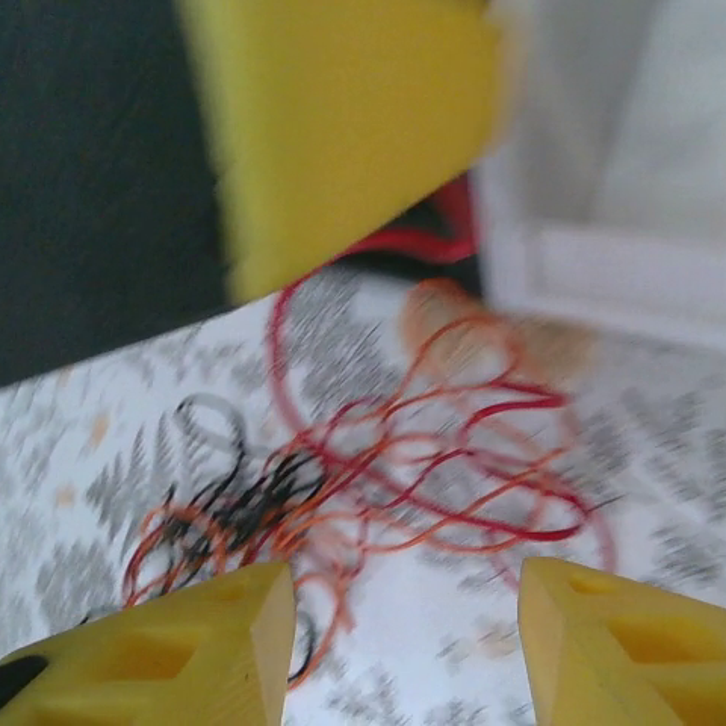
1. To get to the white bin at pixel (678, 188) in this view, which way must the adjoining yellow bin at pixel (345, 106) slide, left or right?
Right.
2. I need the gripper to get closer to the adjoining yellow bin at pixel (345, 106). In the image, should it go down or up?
Up.
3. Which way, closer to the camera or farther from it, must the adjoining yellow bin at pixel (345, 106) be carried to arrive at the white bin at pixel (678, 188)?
Farther.
